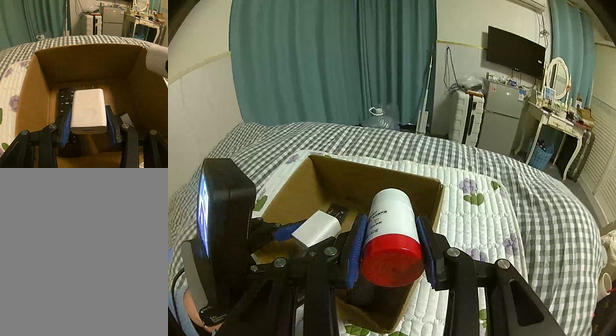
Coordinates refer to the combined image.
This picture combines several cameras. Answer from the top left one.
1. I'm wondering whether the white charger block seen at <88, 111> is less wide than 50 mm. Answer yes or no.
Yes.
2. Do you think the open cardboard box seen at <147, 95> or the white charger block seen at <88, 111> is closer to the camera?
The white charger block.
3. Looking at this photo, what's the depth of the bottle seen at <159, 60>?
About 79 mm.
